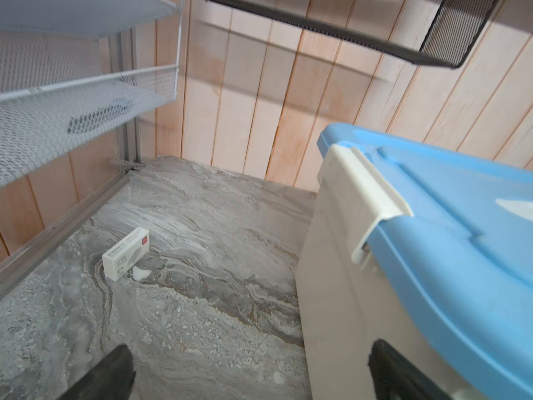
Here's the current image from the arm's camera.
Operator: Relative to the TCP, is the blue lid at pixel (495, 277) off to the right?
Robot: Yes.
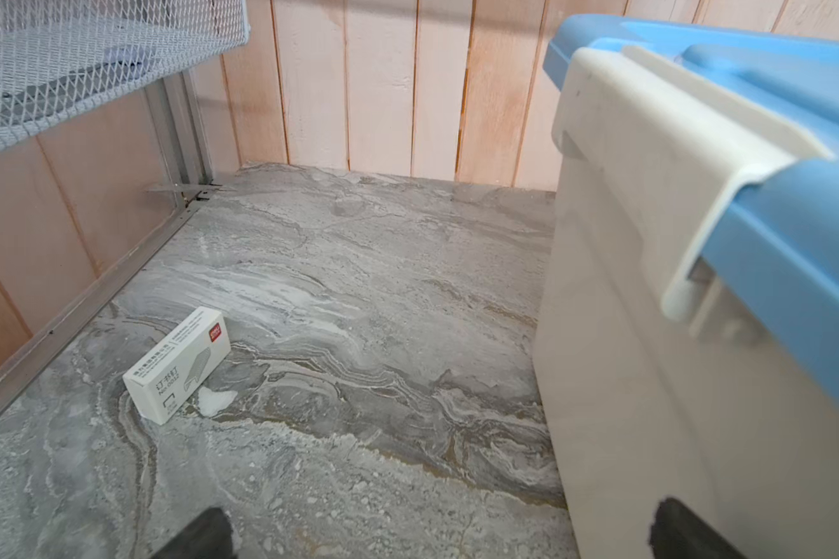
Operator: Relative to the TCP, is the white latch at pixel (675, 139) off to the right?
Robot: Yes.
